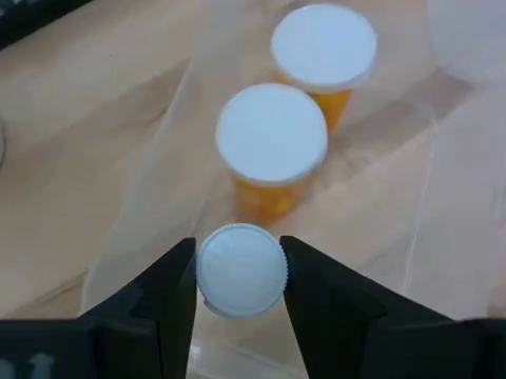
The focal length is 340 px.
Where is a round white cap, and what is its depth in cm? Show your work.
Pixel: (240, 268)
Edge pixels: (241, 224), (241, 317)
Span in the image = 317 - 224 = 93 px
True span ≈ 2.6 cm
Depth = focal length * true span / span in the image = 340 * 2.6 / 93 = 9.5 cm
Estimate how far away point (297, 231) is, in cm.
19.6
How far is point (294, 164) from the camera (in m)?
0.132
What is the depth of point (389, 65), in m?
0.223
